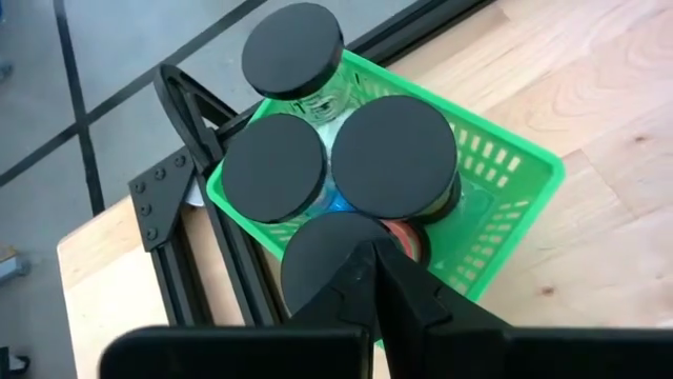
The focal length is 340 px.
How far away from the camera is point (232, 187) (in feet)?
0.427

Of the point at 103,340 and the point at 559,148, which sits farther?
the point at 103,340

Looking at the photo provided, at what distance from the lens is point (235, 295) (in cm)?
24.1

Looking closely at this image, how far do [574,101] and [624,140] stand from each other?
3.4 centimetres

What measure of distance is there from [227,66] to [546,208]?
1.264 metres

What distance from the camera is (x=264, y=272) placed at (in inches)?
8.97

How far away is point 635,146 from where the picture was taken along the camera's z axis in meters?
0.187

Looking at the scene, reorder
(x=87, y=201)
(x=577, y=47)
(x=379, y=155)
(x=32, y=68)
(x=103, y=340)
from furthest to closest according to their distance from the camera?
(x=32, y=68) > (x=87, y=201) > (x=103, y=340) > (x=577, y=47) > (x=379, y=155)

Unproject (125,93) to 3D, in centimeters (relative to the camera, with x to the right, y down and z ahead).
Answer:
(-87.8, -41.2, 138.9)

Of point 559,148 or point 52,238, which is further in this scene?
point 52,238

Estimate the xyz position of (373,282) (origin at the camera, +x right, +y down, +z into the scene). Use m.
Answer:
(0.008, 0.020, 0.077)

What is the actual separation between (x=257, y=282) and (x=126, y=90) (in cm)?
151.0

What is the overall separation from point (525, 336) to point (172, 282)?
25.0 cm

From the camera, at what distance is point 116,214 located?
0.937 feet

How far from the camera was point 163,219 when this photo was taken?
0.243 meters

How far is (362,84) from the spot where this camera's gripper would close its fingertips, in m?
0.117

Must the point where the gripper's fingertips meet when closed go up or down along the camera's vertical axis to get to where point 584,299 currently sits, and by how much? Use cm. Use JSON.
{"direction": "down", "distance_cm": 3.8}

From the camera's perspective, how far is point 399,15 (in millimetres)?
224

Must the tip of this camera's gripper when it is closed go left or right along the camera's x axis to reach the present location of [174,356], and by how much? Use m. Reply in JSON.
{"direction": "left", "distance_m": 0.028}

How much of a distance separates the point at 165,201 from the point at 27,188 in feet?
5.692

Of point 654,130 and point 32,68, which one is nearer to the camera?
point 654,130

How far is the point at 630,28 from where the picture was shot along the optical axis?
198 mm

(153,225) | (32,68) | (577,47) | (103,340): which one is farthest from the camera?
(32,68)

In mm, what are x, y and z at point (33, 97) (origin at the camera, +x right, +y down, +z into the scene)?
(-1418, -445, 1563)

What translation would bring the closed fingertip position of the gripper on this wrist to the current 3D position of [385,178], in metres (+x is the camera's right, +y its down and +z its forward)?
(0.006, -0.024, 0.007)

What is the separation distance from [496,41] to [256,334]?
24.4 centimetres

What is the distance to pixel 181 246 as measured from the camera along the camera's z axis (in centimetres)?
25.0
